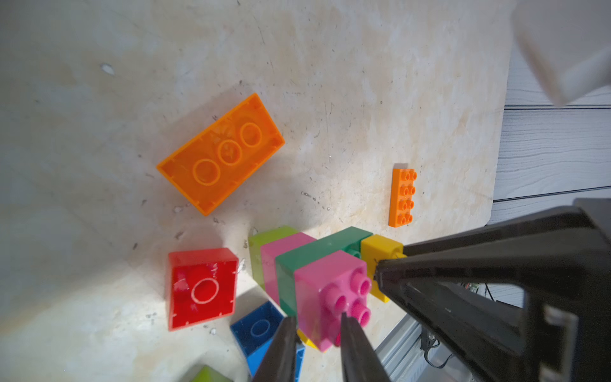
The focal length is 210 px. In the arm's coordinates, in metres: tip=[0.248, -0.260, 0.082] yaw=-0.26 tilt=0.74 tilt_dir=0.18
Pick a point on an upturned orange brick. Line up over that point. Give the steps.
Upturned orange brick: pixel (221, 153)
Going straight down, the gripper lands at: (313, 323)
Error right in the picture ≈ -0.018 m
Error up in the picture ≈ 0.071 m
Picture right, in the arm's axes = (cos(yaw), sin(yaw)) = (cos(-0.26), sin(-0.26)) = (0.966, -0.257)
Picture up, in the arm's axes = (-sin(yaw), cos(yaw)) = (0.257, 0.966)
Move = error right × picture right + error up × picture up = -0.018 × (0.966, -0.257) + 0.071 × (0.257, 0.966) = (0.001, 0.073) m
Target = tip + move = (0.248, -0.260) + (0.001, 0.073) = (0.249, -0.187) m
Length of the move = √(0.001² + 0.073²) = 0.073 m
Lined up already (within 0.02 m)? 0.073 ≥ 0.02, so no
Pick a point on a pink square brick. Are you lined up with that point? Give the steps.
Pink square brick: pixel (327, 287)
Going straight down, the gripper lands at: (313, 323)
Error right in the picture ≈ 0.001 m
Error up in the picture ≈ 0.019 m
Picture right, in the arm's axes = (cos(yaw), sin(yaw)) = (cos(-0.26), sin(-0.26)) = (0.966, -0.257)
Picture up, in the arm's axes = (-sin(yaw), cos(yaw)) = (0.257, 0.966)
Move = error right × picture right + error up × picture up = 0.001 × (0.966, -0.257) + 0.019 × (0.257, 0.966) = (0.006, 0.018) m
Target = tip + move = (0.248, -0.260) + (0.006, 0.018) = (0.254, -0.242) m
Length of the move = √(0.006² + 0.018²) = 0.019 m
Lined up (within 0.02 m)? 0.019 < 0.02, so yes
